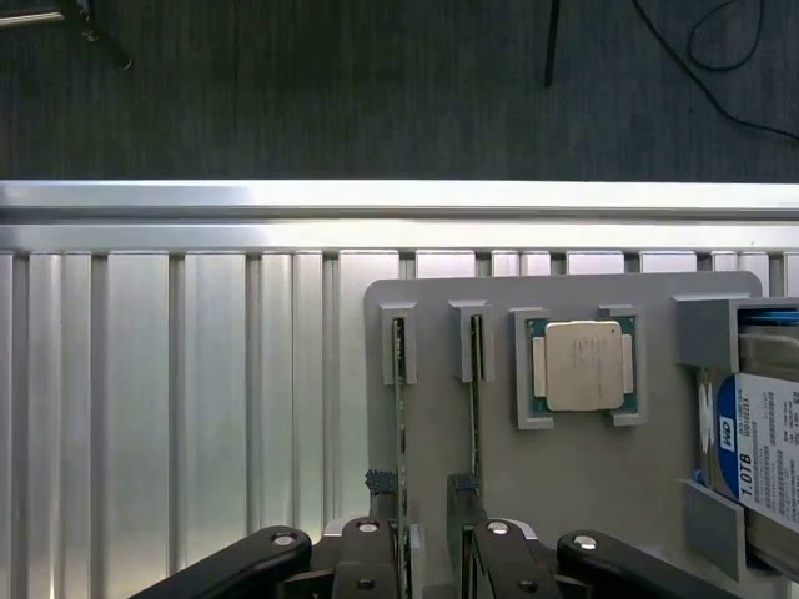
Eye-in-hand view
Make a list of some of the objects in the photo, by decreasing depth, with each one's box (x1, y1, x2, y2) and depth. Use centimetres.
- gray plastic board: [365, 272, 762, 587]; 24.9 cm
- CPU processor: [546, 321, 624, 412]; 23.7 cm

